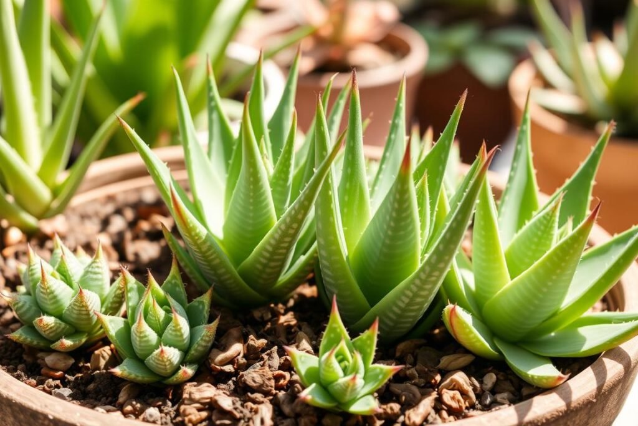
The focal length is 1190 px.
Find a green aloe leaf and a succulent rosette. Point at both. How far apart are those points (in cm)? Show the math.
Green aloe leaf: pixel (428, 270), depth: about 46.5 cm
Succulent rosette: pixel (160, 330), depth: about 48.5 cm
Difference across the image: about 11.1 cm
Depth difference = 48.5 - 46.5 = 2.0 cm
Total distance = sqrt(difference across the image^2 + depth difference^2) = sqrt(11.1^2 + 2.0^2) = 11.3 cm
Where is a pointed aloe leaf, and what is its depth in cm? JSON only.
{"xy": [334, 237], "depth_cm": 48.0}
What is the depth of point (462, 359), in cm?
50.4
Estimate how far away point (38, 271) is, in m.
0.512
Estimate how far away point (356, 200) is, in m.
0.503
